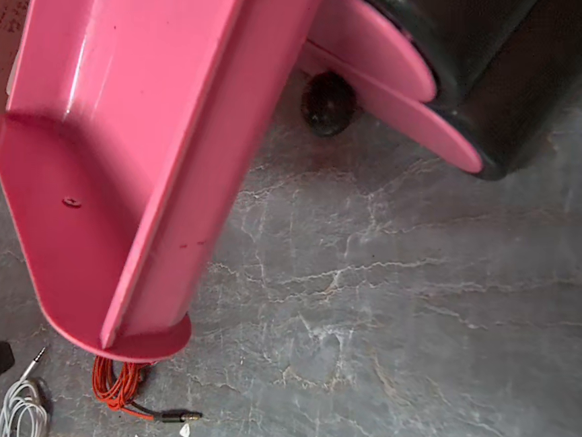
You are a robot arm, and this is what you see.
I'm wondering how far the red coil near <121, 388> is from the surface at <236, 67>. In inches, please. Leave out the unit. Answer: 9.7
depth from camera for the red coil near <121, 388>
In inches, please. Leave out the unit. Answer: 11.5
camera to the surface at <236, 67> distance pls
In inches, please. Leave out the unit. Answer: 4.5
